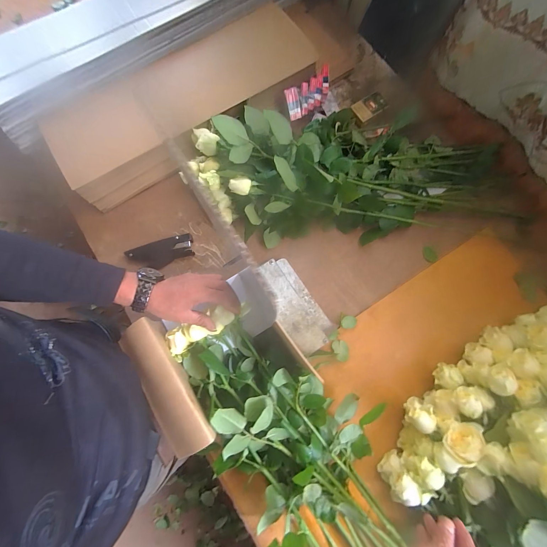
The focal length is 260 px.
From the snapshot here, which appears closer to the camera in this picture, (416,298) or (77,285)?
(77,285)

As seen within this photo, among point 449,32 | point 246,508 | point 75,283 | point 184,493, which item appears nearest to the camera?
point 75,283

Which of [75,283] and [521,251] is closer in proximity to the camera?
[75,283]

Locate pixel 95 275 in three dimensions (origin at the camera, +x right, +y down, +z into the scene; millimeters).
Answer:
(-262, 2, 383)

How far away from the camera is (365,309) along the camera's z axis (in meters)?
0.582

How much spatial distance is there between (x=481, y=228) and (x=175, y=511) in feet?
5.087

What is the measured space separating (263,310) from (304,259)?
17.9 cm

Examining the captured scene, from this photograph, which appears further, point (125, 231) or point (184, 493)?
point (184, 493)

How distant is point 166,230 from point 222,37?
48.7cm

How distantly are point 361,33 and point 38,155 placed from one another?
176.2 cm

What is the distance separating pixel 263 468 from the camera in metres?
0.459

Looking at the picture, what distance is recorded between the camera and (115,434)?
0.998ft

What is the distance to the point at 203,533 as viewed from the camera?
1.109 meters

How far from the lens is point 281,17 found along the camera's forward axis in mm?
616

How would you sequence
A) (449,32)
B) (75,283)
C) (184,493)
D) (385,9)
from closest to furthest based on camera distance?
(75,283)
(449,32)
(385,9)
(184,493)

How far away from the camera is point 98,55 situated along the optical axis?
61.2 centimetres

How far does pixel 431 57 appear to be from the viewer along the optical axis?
2.138ft

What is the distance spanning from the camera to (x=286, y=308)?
22.16 inches

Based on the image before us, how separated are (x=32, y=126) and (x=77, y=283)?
0.496 meters

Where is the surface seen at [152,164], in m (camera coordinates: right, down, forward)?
(-0.280, -0.253, 0.603)

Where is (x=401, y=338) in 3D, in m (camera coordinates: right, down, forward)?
(0.284, 0.145, 0.577)

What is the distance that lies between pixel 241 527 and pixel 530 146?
1.611 metres

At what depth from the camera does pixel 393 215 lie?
1.898 ft
